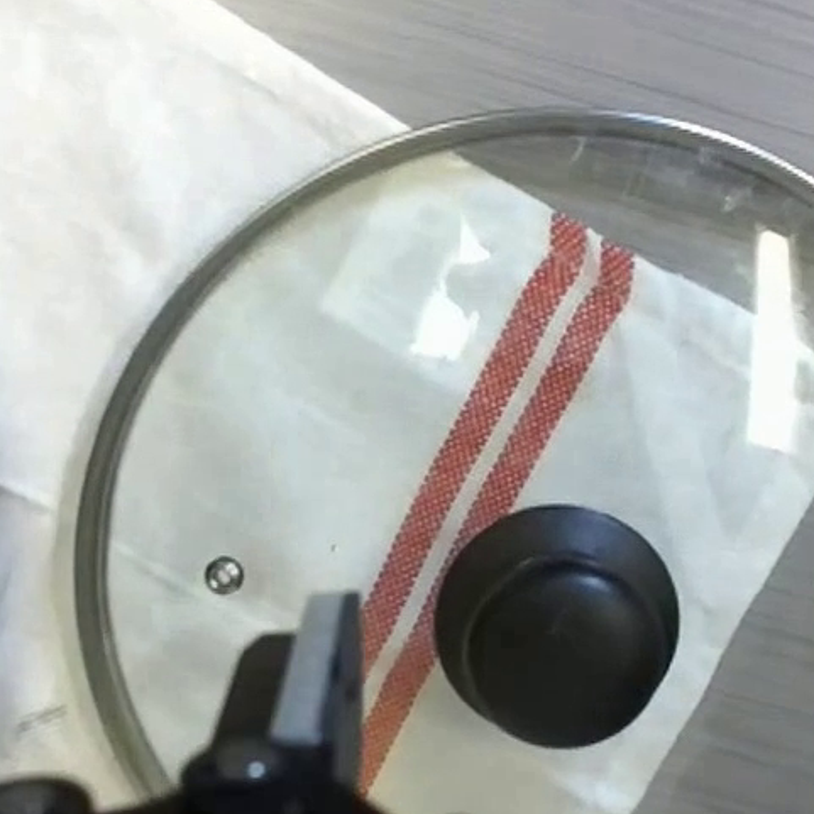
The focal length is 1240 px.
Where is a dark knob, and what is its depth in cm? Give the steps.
Position in the image: (554, 594)
Edges: (449, 570), (663, 677)
Size in pixels = sqrt((663 - 449)^2 + (677 - 570)^2) = 239 px
Real size ≈ 5.6 cm
Depth = focal length * real size / size in pixels = 1240 * 5.6 / 239 = 29.1 cm
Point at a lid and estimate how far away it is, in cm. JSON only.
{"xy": [554, 391], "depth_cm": 32.4}
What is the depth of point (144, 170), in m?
0.313
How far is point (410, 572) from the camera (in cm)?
33.6
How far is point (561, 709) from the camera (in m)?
0.284
